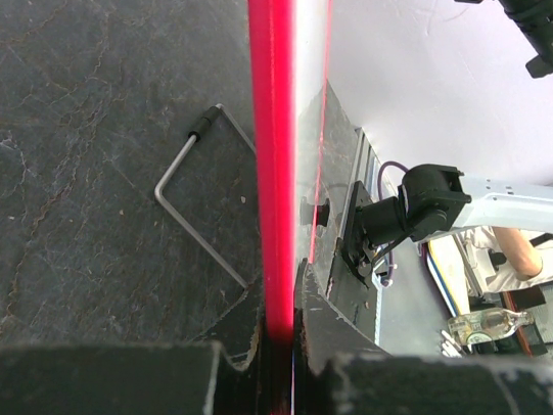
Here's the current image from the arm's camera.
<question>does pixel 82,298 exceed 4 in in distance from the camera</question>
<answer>yes</answer>
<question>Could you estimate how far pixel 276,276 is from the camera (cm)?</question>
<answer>Approximately 7.8 cm.</answer>
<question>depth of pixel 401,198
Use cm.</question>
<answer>That's 55.9 cm.</answer>
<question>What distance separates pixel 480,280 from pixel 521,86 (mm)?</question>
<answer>I get 980 mm.</answer>
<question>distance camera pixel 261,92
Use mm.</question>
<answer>Its depth is about 56 mm.</answer>
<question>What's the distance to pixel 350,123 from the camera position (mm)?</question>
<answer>That's 782 mm.</answer>
